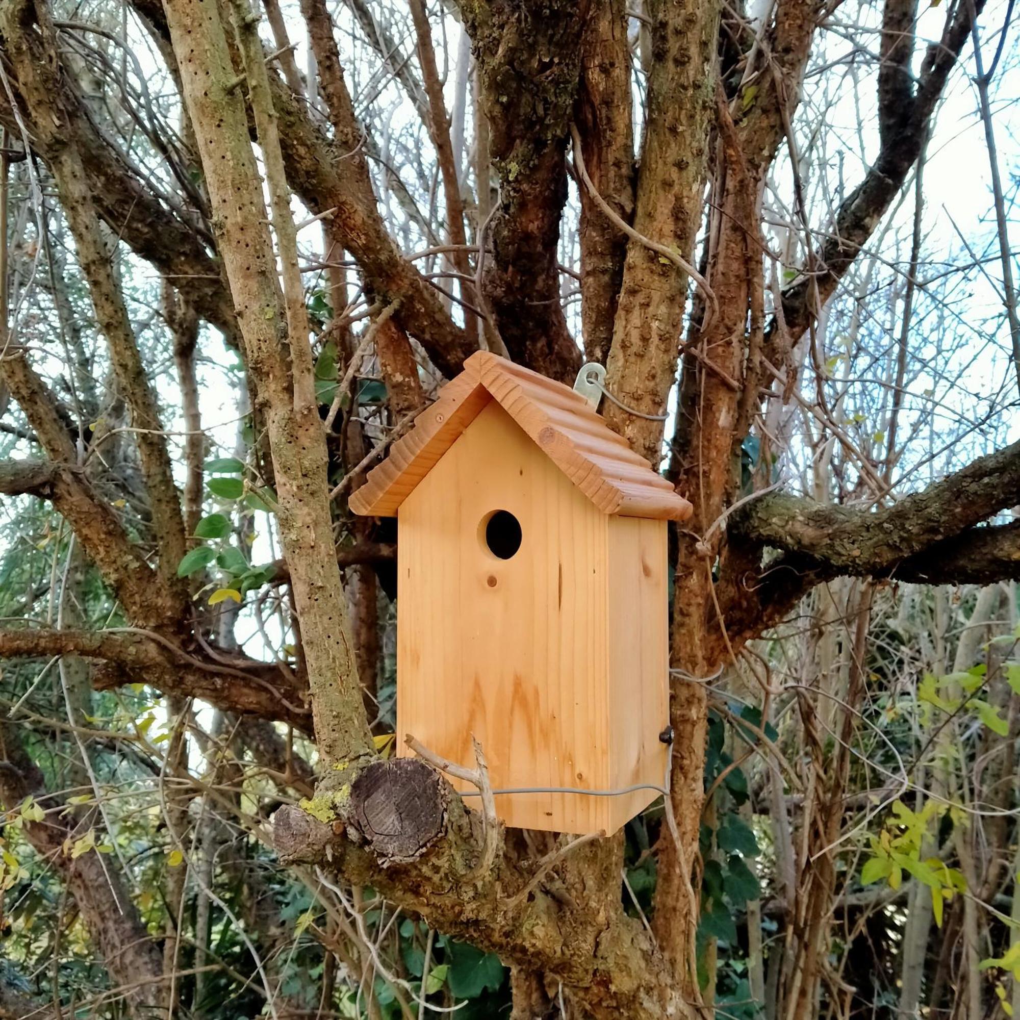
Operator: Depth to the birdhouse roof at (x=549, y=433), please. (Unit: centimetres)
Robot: 56.3 cm
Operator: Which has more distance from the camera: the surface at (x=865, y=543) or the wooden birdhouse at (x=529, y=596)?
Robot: the surface at (x=865, y=543)
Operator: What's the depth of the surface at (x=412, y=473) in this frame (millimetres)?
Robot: 623 mm
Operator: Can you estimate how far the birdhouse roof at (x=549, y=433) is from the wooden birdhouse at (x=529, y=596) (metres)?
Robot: 0.093 m
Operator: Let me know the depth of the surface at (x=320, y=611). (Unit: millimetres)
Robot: 515 mm
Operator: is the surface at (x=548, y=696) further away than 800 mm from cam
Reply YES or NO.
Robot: NO
